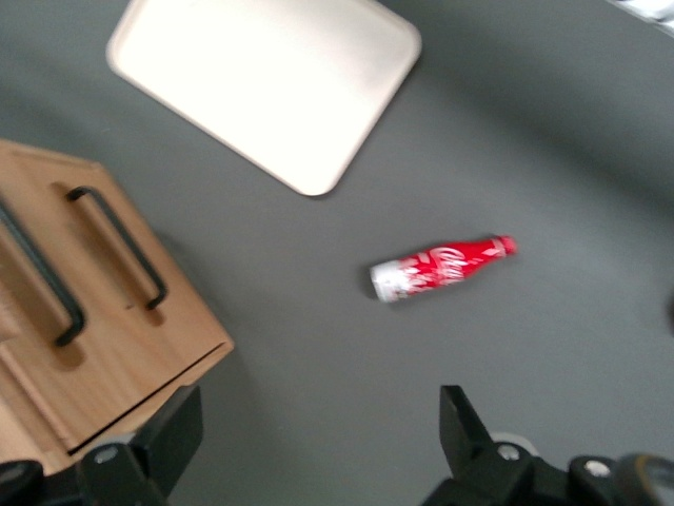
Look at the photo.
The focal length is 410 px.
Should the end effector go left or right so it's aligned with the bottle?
Right.

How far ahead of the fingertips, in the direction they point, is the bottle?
0.390 meters.

